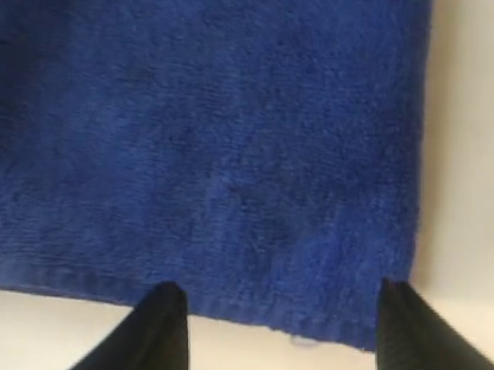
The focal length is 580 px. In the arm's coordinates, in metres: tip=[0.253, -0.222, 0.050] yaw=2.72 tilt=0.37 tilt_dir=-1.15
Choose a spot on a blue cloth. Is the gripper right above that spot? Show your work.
Blue cloth: at (144, 99)
Spot straight below the gripper: (317, 274)
Gap right in the image ≈ -0.053 m
Gap up in the image ≈ 0.047 m
Image right, in the arm's axes = (cos(yaw), sin(yaw)) = (cos(2.72), sin(2.72)) = (-0.912, 0.409)
Image up, in the arm's axes = (-sin(yaw), cos(yaw)) = (-0.409, -0.912)
Move = gap right * image right + gap up * image up = -0.053 * (-0.912, 0.409) + 0.047 * (-0.409, -0.912) = (0.029, -0.065) m
New position = tip + move = (0.253, -0.222) + (0.029, -0.065) = (0.282, -0.287) m
Distance to move = sqrt(0.029^2 + (-0.065)^2) = 0.071 m
Lined up (within 0.02 m)? 0.071 >= 0.02, so no
